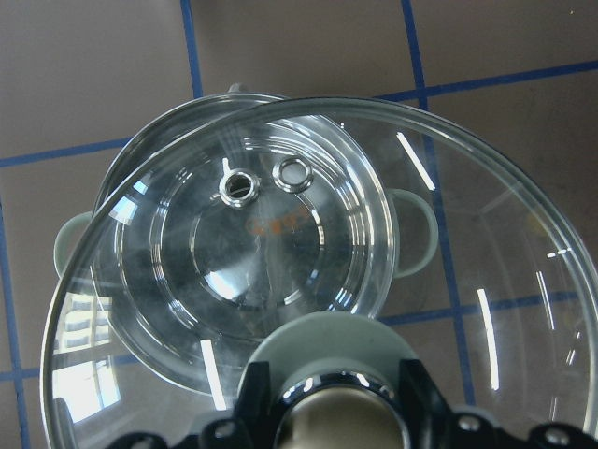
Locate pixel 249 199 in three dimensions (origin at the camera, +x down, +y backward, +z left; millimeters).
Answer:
(-12, -242, 31)

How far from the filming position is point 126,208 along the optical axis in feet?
0.662

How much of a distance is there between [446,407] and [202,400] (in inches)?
6.50

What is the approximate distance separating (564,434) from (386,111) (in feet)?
0.441

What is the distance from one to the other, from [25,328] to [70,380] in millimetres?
343

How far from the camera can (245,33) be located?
47.1cm

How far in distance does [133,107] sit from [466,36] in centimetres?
36.8

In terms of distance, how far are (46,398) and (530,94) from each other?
1.609 feet

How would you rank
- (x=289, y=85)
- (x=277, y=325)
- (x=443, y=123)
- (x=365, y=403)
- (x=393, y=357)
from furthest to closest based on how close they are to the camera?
1. (x=289, y=85)
2. (x=277, y=325)
3. (x=443, y=123)
4. (x=393, y=357)
5. (x=365, y=403)

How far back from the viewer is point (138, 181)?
0.648 feet

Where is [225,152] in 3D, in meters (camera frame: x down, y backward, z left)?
(-0.033, -0.206, 0.038)

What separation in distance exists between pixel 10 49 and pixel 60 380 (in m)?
0.452

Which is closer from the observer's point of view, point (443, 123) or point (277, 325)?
point (443, 123)

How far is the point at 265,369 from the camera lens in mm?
147

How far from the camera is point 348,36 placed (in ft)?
1.529

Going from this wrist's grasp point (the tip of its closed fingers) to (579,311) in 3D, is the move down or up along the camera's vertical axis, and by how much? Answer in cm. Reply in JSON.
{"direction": "up", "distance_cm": 2.0}

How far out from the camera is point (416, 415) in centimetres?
13.3

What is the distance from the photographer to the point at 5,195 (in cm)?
47.3

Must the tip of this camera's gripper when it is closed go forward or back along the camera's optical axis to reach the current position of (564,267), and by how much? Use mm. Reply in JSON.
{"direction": "forward", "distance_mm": 31}

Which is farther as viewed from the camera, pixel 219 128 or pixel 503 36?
pixel 503 36

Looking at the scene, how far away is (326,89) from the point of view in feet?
1.524

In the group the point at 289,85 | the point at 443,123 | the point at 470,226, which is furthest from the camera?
the point at 289,85

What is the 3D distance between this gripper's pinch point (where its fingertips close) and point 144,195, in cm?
12.1

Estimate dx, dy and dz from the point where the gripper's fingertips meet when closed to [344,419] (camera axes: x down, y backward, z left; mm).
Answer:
(-3, 35, -1)

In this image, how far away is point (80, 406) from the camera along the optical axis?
193 mm

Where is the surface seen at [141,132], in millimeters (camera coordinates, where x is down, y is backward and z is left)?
(-65, -313, 118)
